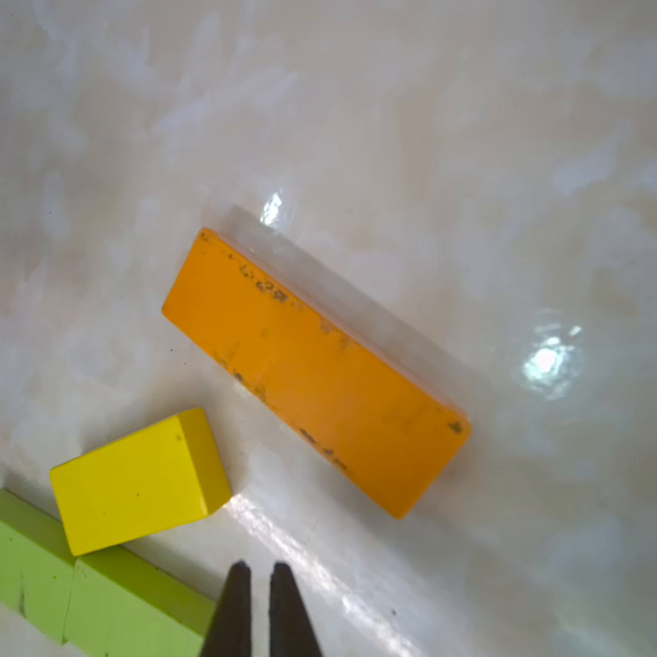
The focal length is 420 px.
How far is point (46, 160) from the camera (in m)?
0.166
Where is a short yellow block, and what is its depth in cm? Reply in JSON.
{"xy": [149, 483], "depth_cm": 13.2}
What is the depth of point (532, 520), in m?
0.104
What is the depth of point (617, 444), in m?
0.098
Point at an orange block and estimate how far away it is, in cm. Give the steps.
Pixel: (388, 435)
Endpoints: (180, 272), (439, 472)
Size in pixels = sqrt((439 - 180)^2 + (472 - 272)^2) = 327 px
True size ≈ 8.8 cm
Depth = focal length * true size / size in pixels = 420 * 8.8 / 327 = 11.3 cm
